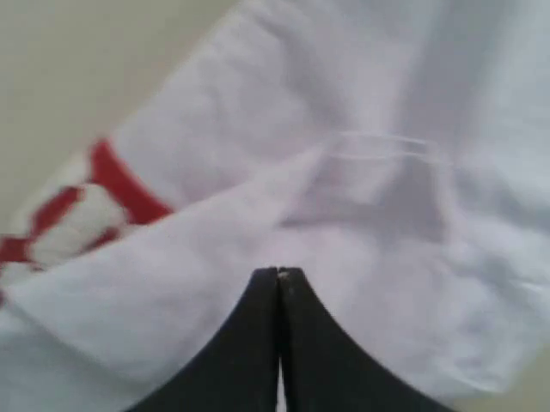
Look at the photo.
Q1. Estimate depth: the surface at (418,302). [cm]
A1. 18.1 centimeters.

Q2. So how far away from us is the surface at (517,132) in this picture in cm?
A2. 17.5 centimeters.

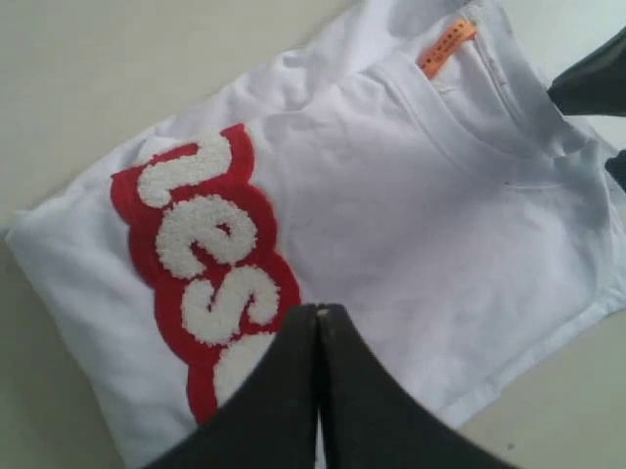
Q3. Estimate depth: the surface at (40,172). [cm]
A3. 26.6 centimeters.

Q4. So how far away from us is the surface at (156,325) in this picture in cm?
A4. 22.5 centimeters.

